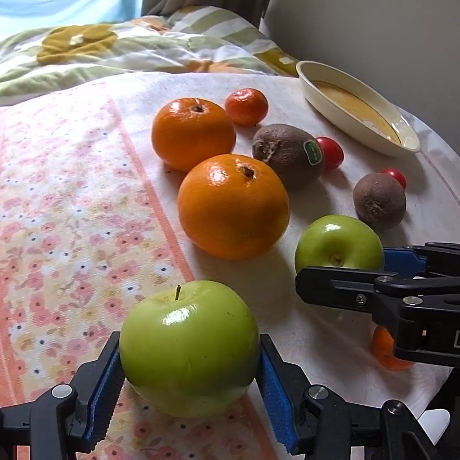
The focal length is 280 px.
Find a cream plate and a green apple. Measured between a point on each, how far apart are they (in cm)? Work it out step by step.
Cream plate: at (343, 99), depth ≈ 30.3 cm
Green apple: at (188, 341), depth ≈ 8.2 cm
Offset in the image plane ≈ 34.8 cm
Depth offset = 30.3 - 8.2 = 22.1 cm
Total distance = √(offset in the image plane² + depth offset²) = √(34.8² + 22.1²) = 41.2 cm
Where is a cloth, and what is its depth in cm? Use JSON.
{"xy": [69, 231], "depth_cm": 15.4}
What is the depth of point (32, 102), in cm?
21.0
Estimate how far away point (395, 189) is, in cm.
17.4
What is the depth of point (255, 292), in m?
0.15
